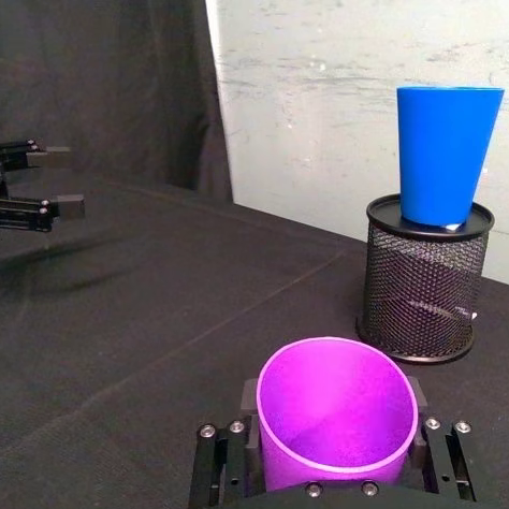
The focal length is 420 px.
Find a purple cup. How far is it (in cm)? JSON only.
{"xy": [337, 407], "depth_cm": 16.6}
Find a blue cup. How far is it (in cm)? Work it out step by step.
Location: (445, 122)
Endpoints: (447, 225), (450, 88)
Span in pixels = sqrt((450 - 447)**2 + (225 - 88)**2) = 137 px
Physical span ~ 8.3 cm
Distance = focal length * physical span / span in pixels = 420 * 8.3 / 137 = 25.4 cm
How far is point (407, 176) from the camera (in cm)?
27.1
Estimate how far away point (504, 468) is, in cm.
21.9
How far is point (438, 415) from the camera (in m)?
0.253
